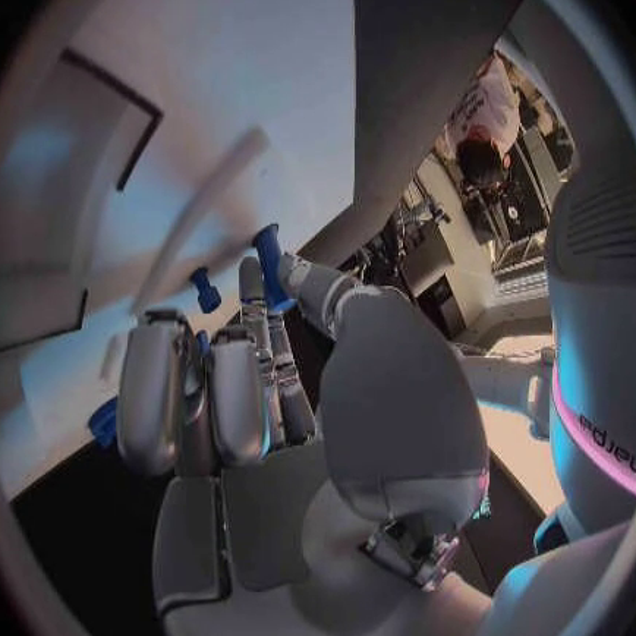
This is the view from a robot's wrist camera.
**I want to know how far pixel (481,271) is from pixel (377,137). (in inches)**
Approximately 129.4 in.

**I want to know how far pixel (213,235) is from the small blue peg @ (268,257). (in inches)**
Approximately 1.4 in.

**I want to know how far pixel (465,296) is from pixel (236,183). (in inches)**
Approximately 127.2 in.

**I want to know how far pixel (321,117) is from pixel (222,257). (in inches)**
Approximately 3.4 in.

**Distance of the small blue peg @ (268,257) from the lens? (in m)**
The camera is 0.120 m from the small blue peg @ (268,257).

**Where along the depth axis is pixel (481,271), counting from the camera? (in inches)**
91.2 in, roughly.

